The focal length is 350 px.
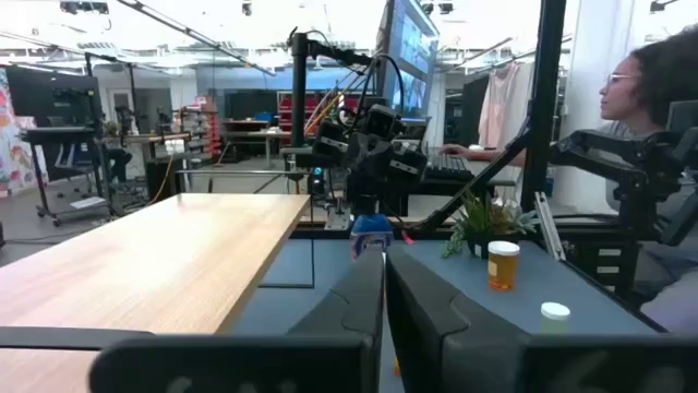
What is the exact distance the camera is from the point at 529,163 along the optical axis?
71.8 cm

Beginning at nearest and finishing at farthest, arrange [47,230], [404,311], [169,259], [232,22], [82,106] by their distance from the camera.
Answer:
[404,311] → [169,259] → [47,230] → [82,106] → [232,22]

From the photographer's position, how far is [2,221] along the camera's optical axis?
2.655 meters

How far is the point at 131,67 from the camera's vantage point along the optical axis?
143.66 inches

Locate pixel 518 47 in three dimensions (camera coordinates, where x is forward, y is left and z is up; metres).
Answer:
(3.211, -1.524, 1.396)

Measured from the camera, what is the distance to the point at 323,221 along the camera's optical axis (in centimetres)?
63.9

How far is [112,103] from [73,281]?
4266 millimetres

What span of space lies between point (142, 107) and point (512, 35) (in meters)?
3.829

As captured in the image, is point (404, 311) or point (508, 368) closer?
point (508, 368)

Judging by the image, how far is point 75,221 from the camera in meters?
2.659

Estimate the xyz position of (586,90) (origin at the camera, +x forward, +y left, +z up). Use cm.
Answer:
(283.8, -189.9, 89.1)

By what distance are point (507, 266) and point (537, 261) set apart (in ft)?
0.313

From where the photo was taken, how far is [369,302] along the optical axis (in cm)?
6.8

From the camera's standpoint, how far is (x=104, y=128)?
3.406m

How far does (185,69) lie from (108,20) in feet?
2.819

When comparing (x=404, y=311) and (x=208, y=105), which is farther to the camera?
(x=208, y=105)

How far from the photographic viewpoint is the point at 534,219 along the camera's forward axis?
0.648m
